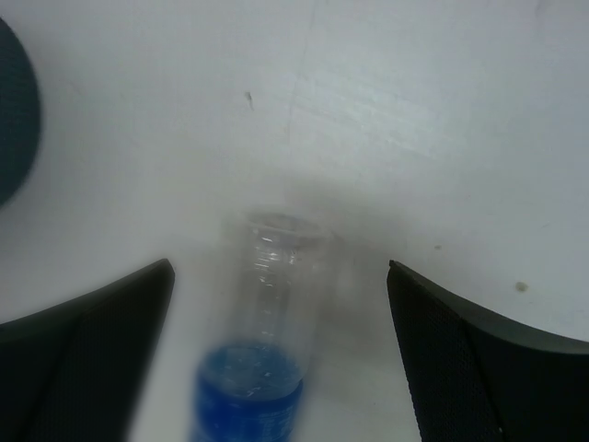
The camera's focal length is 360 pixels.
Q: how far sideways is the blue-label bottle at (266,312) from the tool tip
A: Left 14 mm.
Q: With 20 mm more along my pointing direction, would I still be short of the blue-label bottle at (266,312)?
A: Yes.
